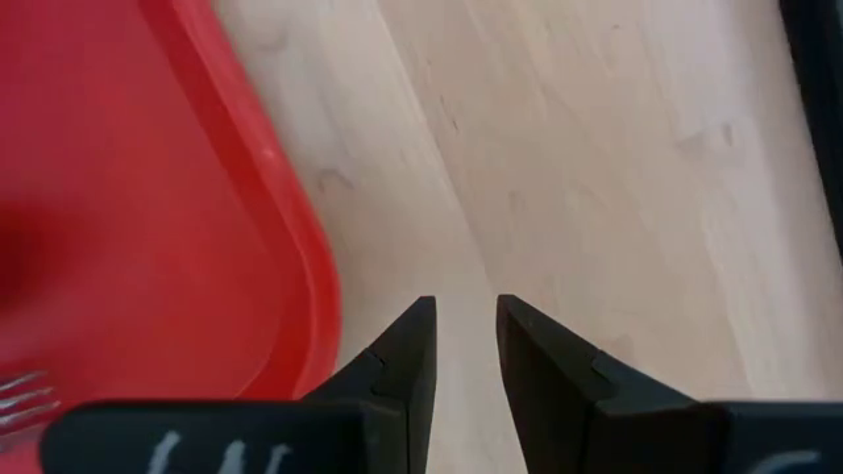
TCP centering move for the fork	14.7cm left; 4.9cm down
the fork along-axis offset from the gripper tips	2.1cm
